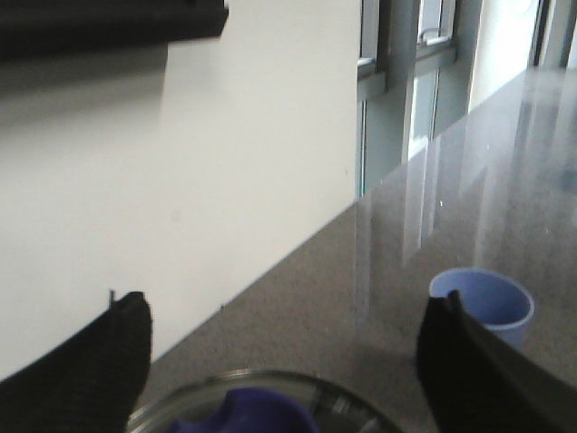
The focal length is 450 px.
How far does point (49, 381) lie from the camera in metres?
0.074

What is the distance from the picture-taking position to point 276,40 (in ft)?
1.784

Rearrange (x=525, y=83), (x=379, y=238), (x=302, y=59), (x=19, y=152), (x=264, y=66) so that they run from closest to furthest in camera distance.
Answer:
(x=19, y=152) → (x=264, y=66) → (x=302, y=59) → (x=379, y=238) → (x=525, y=83)

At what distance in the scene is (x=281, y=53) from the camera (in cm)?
55.7

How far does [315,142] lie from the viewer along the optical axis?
67.0 cm

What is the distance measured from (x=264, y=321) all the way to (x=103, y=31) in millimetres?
353

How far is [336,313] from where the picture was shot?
0.540 metres

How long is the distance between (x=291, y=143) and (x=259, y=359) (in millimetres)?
289

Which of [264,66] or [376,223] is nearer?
[264,66]

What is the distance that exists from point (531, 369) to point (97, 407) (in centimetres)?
7.8

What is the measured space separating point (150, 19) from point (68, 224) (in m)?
0.178

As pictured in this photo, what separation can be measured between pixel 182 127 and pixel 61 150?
126mm

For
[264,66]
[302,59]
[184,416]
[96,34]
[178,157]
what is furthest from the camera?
[302,59]

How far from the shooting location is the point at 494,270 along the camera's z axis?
0.607m

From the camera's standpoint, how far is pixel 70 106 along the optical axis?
35.0 centimetres

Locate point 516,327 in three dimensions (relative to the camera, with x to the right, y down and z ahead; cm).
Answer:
(17.9, 8.7, 35.8)

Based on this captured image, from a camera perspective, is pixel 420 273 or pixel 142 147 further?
pixel 420 273

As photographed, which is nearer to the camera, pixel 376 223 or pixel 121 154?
pixel 121 154

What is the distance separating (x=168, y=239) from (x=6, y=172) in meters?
0.171

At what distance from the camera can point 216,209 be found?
517 mm

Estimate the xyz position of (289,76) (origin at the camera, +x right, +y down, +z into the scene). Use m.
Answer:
(0.002, -0.184, 0.582)

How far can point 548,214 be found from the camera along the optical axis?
74.5cm

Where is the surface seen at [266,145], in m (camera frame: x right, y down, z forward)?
(-0.029, -0.091, 0.570)
